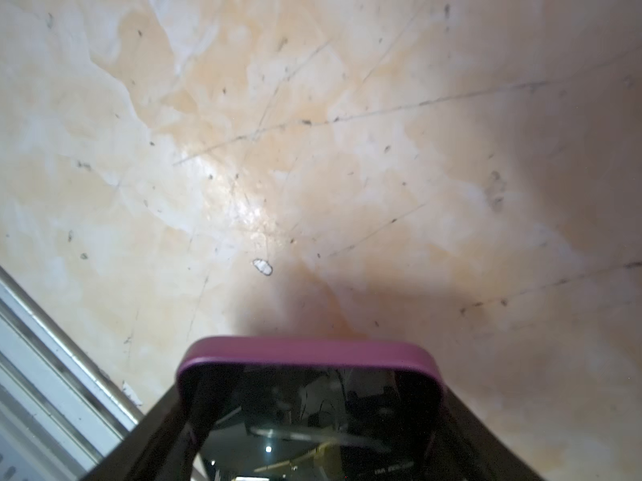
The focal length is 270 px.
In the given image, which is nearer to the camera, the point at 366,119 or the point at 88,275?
the point at 366,119

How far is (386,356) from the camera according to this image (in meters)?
0.07

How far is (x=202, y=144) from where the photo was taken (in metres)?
0.10

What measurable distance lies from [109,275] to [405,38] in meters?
0.15

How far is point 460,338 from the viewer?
0.10 meters

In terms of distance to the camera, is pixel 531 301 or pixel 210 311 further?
pixel 210 311

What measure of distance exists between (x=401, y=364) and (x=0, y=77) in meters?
0.18

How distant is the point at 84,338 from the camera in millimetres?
131

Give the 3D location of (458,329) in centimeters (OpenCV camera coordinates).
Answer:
(4.9, 3.0, 10.1)

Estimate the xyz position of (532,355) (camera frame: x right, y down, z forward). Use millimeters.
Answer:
(74, 38, 99)

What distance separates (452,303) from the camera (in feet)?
0.32

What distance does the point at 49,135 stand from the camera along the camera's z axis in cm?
10.5

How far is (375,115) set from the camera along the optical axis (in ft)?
0.28

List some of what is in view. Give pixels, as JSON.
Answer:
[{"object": "purple case", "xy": [308, 351]}]

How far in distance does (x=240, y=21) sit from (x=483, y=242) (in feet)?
0.34

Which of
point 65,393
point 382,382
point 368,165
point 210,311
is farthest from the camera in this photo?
point 65,393

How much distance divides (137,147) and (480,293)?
137 mm

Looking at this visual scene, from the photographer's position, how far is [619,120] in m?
0.08
